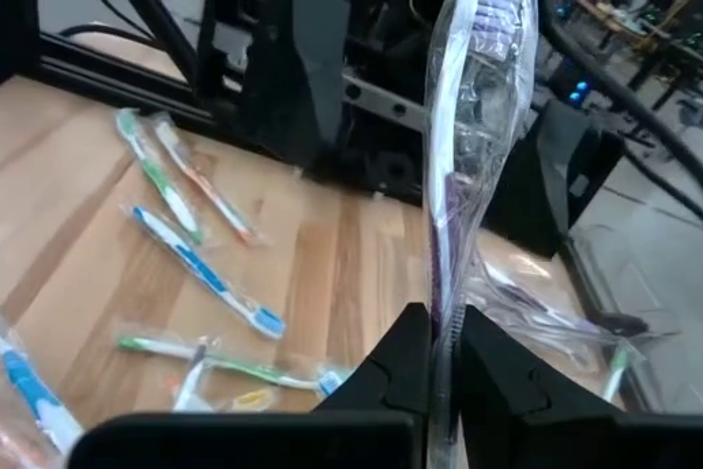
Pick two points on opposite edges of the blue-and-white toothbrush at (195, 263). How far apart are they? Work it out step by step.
True span: about 18.0 cm
Edge pixels: (132, 211), (281, 335)
Span in the image = sqrt((281 - 132)^2 + (335 - 211)^2) = 194 px
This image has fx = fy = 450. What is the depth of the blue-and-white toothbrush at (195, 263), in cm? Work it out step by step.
Depth = focal length * true span / span in the image = 450 * 18.0 / 194 = 41.8 cm
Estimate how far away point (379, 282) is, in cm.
48.1
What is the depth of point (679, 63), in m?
4.253
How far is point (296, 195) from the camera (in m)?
0.524
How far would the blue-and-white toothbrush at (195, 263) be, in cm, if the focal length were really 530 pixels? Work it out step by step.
Depth = focal length * true span / span in the image = 530 * 18.0 / 194 = 49.2 cm
